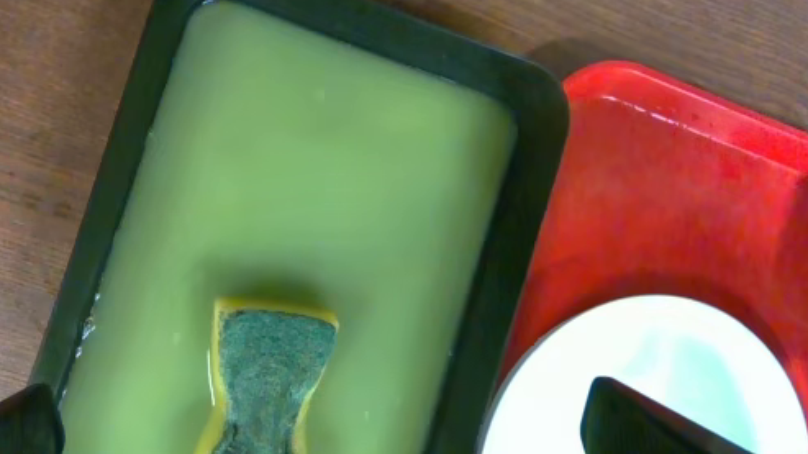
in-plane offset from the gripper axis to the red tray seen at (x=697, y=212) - Right: 8.3 in / down: 2.1 in
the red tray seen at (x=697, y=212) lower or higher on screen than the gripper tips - Higher
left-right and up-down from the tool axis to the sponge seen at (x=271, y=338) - Left: 0.9 in / down: 3.0 in
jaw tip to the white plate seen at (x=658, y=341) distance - 10.5 in
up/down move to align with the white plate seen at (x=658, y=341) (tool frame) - Down: 4.5 in
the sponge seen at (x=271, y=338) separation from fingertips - 5.5 in
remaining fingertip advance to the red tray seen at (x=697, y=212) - 7.9 in
